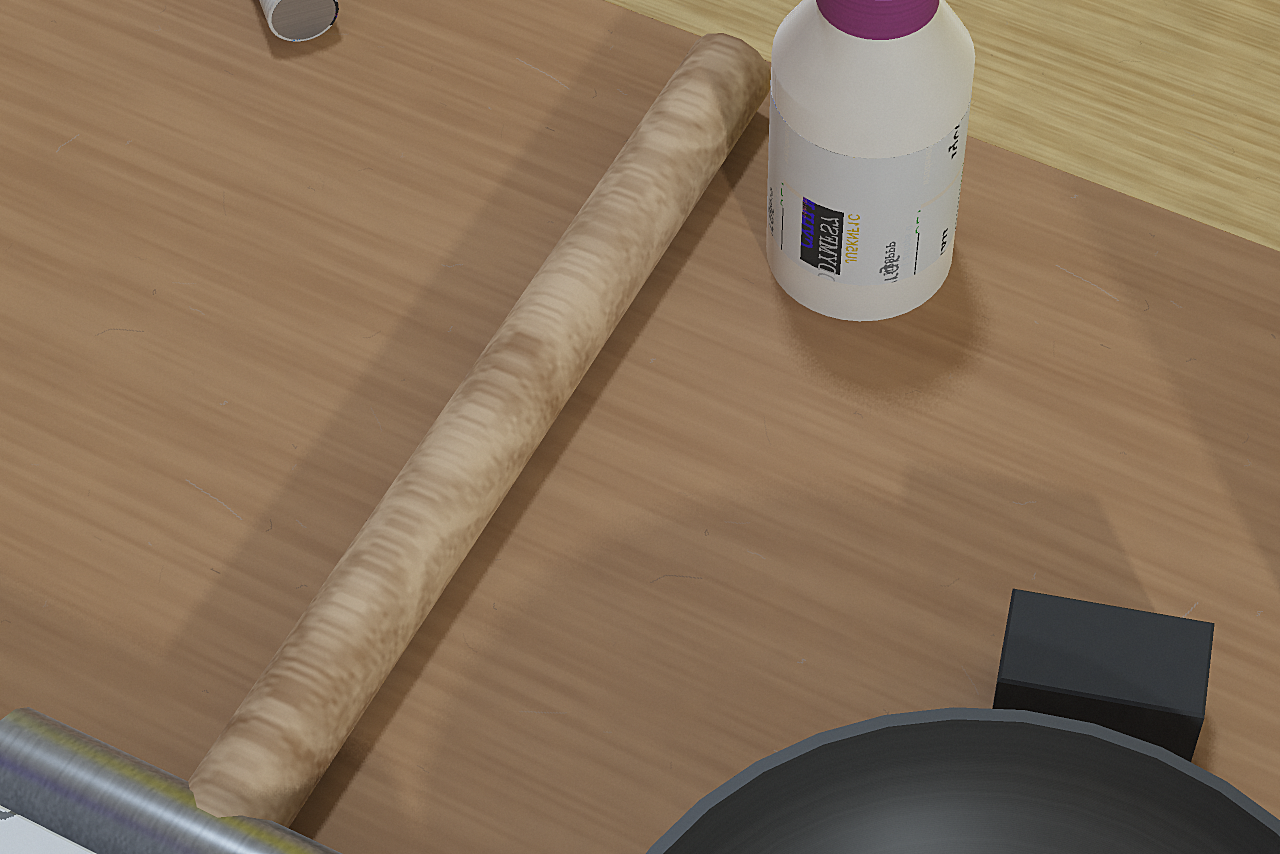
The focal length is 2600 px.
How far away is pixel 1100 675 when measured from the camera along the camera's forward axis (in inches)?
23.18

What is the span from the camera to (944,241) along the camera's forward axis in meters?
0.680

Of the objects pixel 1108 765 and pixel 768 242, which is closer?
pixel 1108 765

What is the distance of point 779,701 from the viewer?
0.621 metres

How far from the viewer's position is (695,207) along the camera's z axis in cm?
71.4

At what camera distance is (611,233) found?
676mm

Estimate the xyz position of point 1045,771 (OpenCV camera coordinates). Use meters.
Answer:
(0.089, 0.075, 0.569)

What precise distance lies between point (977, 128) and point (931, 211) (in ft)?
3.813

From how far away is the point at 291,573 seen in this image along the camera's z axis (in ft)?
2.119

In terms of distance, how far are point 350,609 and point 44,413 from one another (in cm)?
12.0

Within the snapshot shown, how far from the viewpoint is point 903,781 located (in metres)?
0.572

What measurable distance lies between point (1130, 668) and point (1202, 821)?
0.145 ft

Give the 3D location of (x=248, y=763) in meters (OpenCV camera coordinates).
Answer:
(-0.088, 0.076, 0.585)

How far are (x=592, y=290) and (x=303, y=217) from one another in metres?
0.096

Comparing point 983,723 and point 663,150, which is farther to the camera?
point 663,150

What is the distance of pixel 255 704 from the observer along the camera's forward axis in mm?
596

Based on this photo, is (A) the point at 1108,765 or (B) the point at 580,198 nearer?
(A) the point at 1108,765

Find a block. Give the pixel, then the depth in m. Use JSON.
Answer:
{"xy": [1107, 667], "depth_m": 0.590}
